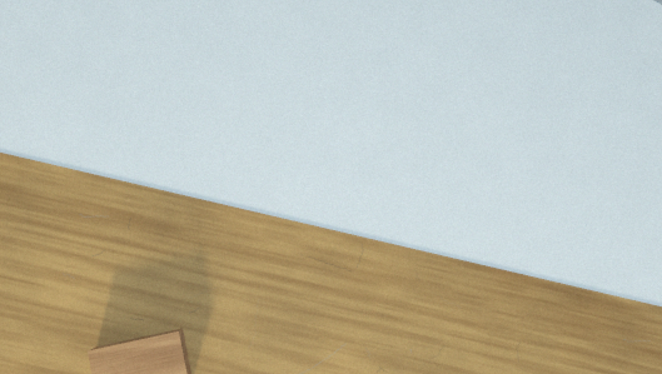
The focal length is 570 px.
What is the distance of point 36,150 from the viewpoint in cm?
28.9

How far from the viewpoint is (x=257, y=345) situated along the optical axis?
0.29 metres

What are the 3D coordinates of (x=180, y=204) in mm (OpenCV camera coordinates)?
(-79, 9, 294)

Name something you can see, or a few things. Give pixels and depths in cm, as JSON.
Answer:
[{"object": "block", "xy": [140, 367], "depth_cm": 26.3}]

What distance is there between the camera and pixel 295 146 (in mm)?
309

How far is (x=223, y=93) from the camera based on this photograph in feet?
1.01

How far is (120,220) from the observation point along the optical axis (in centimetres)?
28.9

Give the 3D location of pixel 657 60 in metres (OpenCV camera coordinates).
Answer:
(0.185, -0.071, 0.347)

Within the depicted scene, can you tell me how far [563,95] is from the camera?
1.102 feet

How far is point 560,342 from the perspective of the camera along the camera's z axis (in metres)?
0.31

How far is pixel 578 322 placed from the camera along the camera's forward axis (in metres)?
0.32
